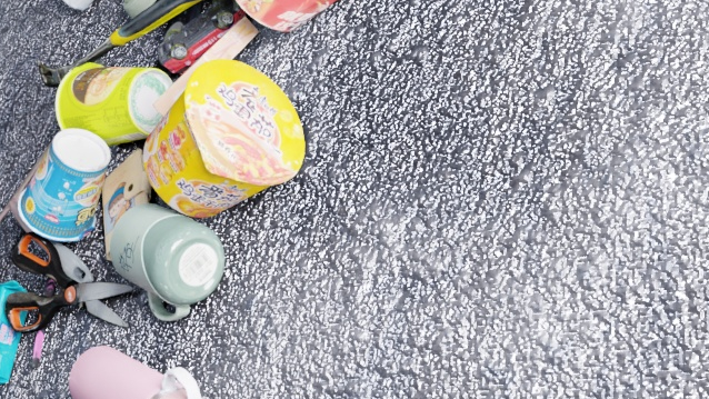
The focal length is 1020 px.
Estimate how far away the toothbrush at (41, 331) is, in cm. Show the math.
Opposite edges: (40, 238), (38, 361)
Physical span across the view: about 14.9 cm
Span in pixels = sqrt((40 - 38)^2 + (361 - 238)^2) = 123 px
Distance = focal length * physical span / span in pixels = 1020 * 14.9 / 123 = 123.6 cm
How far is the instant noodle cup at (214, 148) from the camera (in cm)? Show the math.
Opposite edges: (143, 147), (306, 147)
Physical span across the view: about 16.1 cm
Span in pixels = 306 - 143 = 163 px
Distance = focal length * physical span / span in pixels = 1020 * 16.1 / 163 = 100.7 cm
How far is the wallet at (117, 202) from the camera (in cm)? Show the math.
Opposite edges: (139, 149), (105, 253)
Physical span across the view: about 12.7 cm
Span in pixels = sqrt((139 - 105)^2 + (253 - 149)^2) = 109 px
Distance = focal length * physical span / span in pixels = 1020 * 12.7 / 109 = 118.8 cm
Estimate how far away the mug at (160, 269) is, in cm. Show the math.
Opposite edges: (127, 209), (207, 297)
Physical span across the view: about 11.8 cm
Span in pixels = sqrt((207 - 127)^2 + (297 - 209)^2) = 119 px
Distance = focal length * physical span / span in pixels = 1020 * 11.8 / 119 = 101.1 cm
